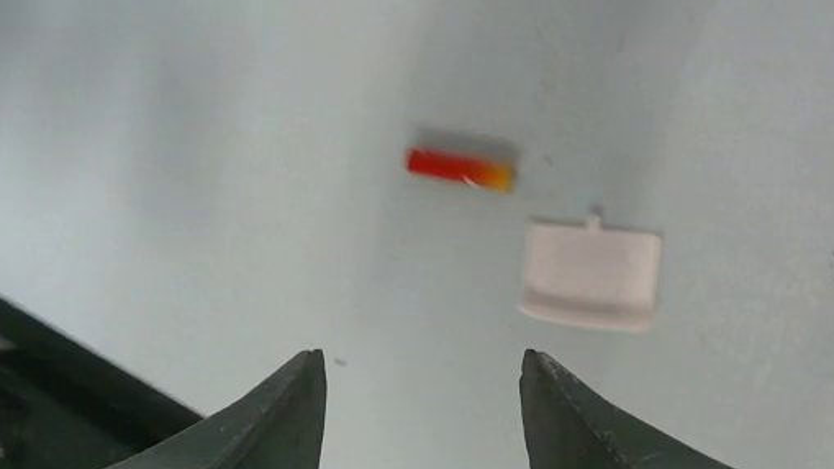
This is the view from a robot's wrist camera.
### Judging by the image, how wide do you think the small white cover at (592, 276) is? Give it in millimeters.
Best guess: 49 mm.

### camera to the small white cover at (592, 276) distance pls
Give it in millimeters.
Roughly 240 mm from the viewpoint.

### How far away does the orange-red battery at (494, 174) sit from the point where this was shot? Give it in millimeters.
The orange-red battery at (494, 174) sits about 240 mm away.

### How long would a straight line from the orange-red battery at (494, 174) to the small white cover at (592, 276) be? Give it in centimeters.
Just about 5.3 cm.

